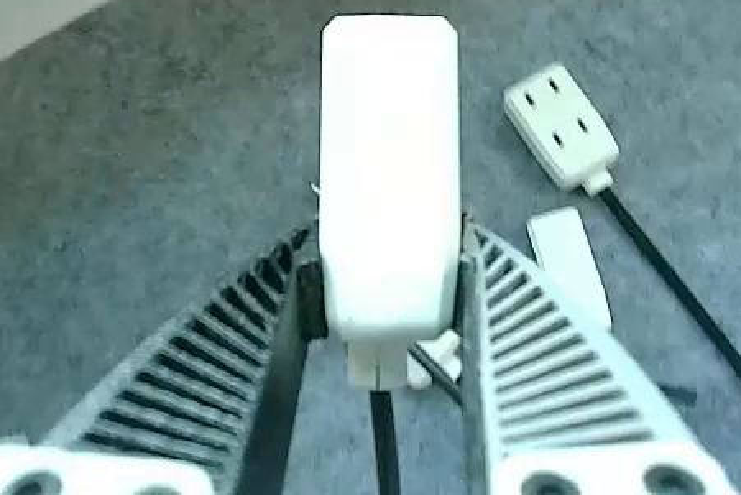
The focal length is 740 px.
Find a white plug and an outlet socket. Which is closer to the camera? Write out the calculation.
White plug: pixel (391, 176), depth ≈ 11.5 cm
Outlet socket: pixel (559, 127), depth ≈ 31.1 cm
Compare the depths: 11.5 < 31.1
Answer: white plug
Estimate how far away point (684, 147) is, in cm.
31.6
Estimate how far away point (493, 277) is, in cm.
11.1
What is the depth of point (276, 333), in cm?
10.3
